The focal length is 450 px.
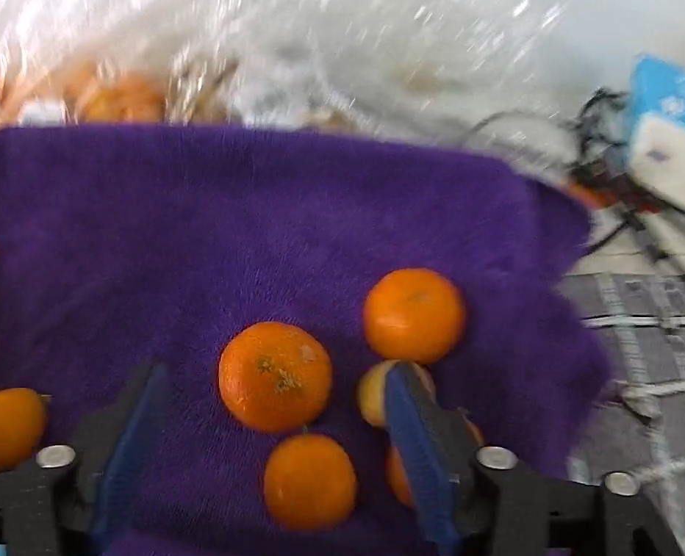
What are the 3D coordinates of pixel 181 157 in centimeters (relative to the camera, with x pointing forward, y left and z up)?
(23.4, 8.8, 6.7)

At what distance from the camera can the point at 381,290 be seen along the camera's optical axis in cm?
17.9

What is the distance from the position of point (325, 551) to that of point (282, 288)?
11.7cm

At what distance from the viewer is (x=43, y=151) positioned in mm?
232

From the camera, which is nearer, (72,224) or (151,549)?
(151,549)

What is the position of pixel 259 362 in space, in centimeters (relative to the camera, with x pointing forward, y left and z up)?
(15.4, 2.8, -3.0)

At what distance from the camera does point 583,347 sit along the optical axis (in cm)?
15.3

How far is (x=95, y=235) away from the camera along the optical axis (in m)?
0.221

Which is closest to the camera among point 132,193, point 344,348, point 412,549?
point 412,549

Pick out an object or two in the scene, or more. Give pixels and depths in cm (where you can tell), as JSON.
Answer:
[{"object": "large orange", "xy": [275, 376], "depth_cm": 15.2}, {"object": "blue-white tissue pack", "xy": [683, 143]}]

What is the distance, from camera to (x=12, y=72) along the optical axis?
0.257 m

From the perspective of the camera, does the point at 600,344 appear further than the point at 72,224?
No

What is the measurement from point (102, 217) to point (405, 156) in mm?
170

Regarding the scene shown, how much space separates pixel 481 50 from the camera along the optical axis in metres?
0.269

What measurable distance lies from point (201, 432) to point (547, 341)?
0.137 meters

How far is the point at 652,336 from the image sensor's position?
7.73 inches

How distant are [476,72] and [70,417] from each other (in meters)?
0.314

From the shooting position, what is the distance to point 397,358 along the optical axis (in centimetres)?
17.3
